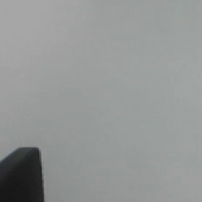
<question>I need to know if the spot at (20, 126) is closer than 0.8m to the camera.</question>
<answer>yes</answer>
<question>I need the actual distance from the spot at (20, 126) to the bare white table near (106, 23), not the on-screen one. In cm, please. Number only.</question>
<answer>11.7</answer>
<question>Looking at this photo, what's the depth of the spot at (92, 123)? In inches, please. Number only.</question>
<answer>14.2</answer>
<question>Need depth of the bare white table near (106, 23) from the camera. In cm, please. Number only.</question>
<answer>40.1</answer>
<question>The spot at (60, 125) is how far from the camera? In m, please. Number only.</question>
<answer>0.362</answer>
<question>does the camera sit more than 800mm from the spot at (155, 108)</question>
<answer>no</answer>
